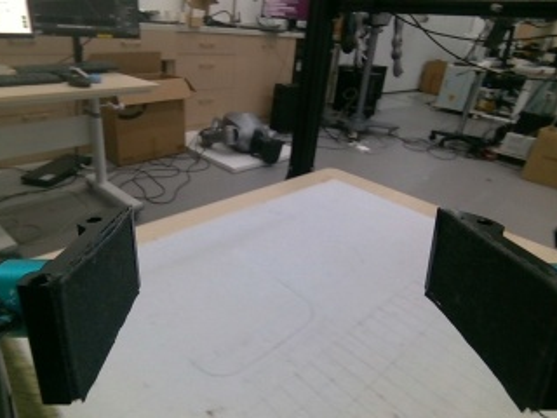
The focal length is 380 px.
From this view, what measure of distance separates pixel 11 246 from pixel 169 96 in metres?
1.387

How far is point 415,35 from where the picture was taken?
5011mm

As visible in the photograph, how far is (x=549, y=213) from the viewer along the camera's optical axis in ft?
7.787

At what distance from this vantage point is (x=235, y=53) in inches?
120.03

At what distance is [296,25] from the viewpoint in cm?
353.0

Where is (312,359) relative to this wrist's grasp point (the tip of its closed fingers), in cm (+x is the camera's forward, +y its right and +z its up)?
(23.3, 3.0, -12.9)

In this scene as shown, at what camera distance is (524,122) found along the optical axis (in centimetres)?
317.5

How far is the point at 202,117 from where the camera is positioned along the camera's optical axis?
119.74 inches

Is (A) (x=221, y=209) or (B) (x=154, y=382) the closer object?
(B) (x=154, y=382)

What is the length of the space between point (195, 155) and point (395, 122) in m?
2.339

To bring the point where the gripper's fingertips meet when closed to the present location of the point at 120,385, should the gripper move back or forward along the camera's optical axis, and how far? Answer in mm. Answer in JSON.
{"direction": "forward", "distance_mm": 180}

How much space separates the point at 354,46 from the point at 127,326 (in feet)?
12.485

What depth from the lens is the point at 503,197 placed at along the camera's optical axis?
2532mm

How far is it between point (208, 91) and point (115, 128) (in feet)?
3.191

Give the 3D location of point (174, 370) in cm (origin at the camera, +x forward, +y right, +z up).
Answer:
(31.6, -8.9, -13.8)

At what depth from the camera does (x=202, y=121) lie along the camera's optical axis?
3.055 meters

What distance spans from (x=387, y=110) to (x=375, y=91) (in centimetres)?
43.8

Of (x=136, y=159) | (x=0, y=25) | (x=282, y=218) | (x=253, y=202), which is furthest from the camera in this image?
(x=136, y=159)

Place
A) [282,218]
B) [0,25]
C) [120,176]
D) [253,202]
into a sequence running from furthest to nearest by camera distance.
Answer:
[120,176] → [0,25] → [253,202] → [282,218]

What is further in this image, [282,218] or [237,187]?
[237,187]

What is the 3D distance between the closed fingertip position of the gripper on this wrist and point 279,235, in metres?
0.423

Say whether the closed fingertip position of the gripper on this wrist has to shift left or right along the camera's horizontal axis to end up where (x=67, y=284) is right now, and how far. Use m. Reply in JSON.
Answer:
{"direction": "left", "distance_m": 0.037}

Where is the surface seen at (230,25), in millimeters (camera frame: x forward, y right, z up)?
(3063, -397, 1505)

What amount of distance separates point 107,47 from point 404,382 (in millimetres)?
2556

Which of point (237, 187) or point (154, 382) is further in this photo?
point (237, 187)

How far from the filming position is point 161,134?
248.9 cm

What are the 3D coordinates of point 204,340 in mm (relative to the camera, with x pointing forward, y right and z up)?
(349, -70, -123)
